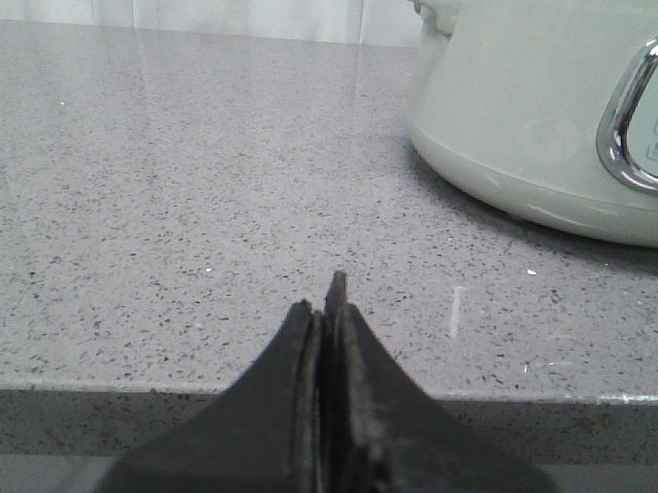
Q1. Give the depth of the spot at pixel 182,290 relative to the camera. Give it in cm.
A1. 22.3 cm

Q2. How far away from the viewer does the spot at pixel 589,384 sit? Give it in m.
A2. 0.191 m

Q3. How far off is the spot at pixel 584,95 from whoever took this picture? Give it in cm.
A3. 23.1 cm

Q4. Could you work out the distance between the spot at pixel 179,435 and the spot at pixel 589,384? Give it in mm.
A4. 177 mm

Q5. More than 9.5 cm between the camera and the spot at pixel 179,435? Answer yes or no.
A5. no

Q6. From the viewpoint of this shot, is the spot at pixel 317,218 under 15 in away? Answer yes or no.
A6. yes

